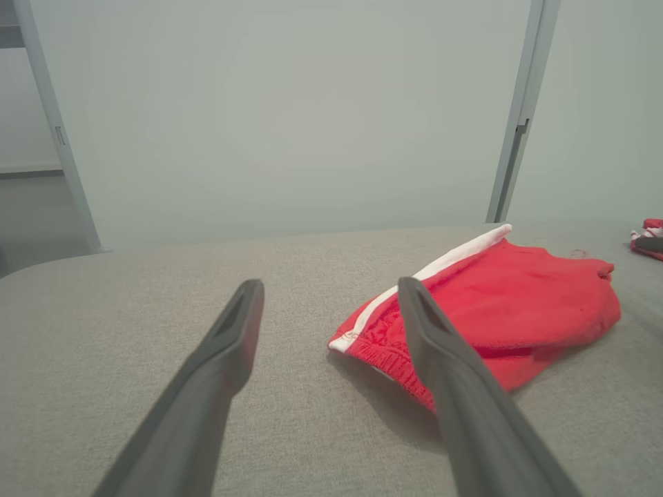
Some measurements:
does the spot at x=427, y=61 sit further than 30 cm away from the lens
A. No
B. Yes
B.
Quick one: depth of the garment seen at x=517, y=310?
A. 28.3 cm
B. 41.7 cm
A.
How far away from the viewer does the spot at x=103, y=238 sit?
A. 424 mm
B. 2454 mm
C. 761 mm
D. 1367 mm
C.
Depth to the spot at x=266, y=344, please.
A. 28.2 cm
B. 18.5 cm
A.
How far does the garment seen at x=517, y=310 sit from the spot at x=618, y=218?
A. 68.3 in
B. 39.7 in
B.
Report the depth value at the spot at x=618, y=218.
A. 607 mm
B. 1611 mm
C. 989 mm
C.
